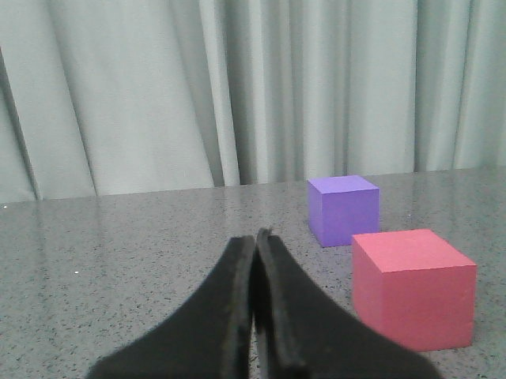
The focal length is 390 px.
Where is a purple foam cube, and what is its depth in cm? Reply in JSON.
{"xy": [344, 208], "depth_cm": 39.9}
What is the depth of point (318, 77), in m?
0.634
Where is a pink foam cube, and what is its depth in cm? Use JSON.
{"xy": [413, 288], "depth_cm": 23.9}
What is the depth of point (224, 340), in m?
0.064
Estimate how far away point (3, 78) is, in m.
0.611
